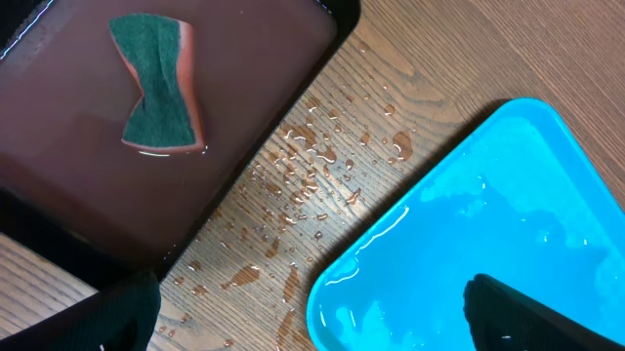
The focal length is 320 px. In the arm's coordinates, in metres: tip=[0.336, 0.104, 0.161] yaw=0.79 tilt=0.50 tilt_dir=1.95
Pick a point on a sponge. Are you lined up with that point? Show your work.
Sponge: pixel (152, 38)
Where the gripper would land: (268, 217)
Gap right in the picture ≈ -0.081 m
Gap up in the picture ≈ 0.124 m
Picture right, in the arm's axes = (cos(yaw), sin(yaw)) = (cos(0.79), sin(0.79)) = (0.704, 0.710)
Picture up, in the arm's axes = (-sin(yaw), cos(yaw)) = (-0.710, 0.704)
Move = gap right × picture right + gap up × picture up = -0.081 × (0.704, 0.710) + 0.124 × (-0.710, 0.704) = (-0.145, 0.030) m
Goal = tip + move = (0.336, 0.104) + (-0.145, 0.030) = (0.191, 0.134) m
Distance to move = √((-0.145)² + 0.030²) = 0.148 m
Lined up (within 0.02 m)? 0.148 ≥ 0.02, so no
